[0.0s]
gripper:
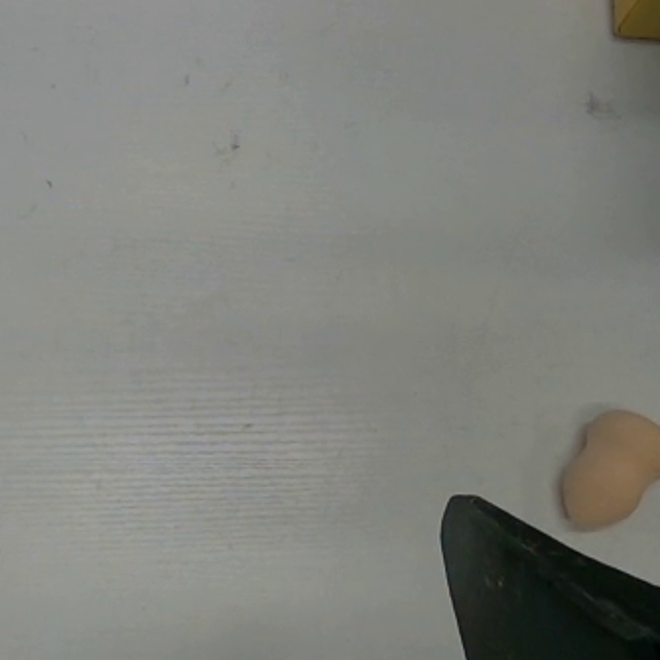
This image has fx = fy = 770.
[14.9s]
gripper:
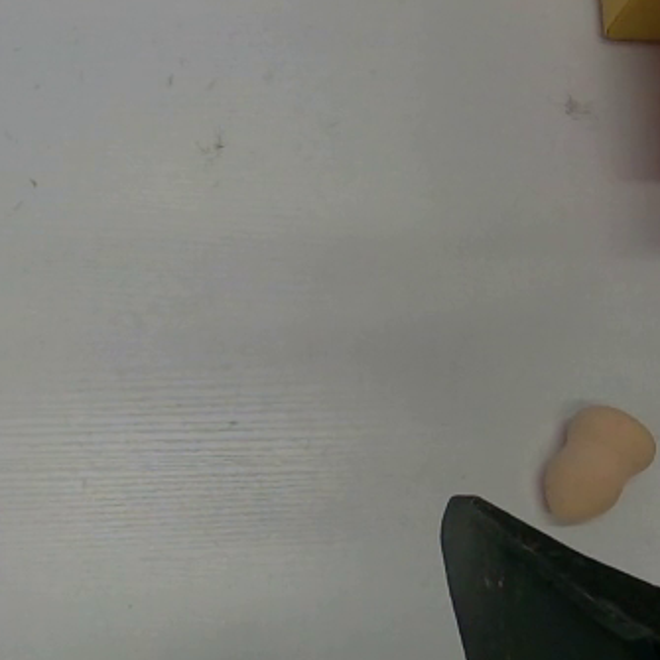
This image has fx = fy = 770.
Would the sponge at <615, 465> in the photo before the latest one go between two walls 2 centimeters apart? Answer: nope
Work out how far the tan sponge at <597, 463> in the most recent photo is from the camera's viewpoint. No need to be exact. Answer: Maybe 34 centimeters.
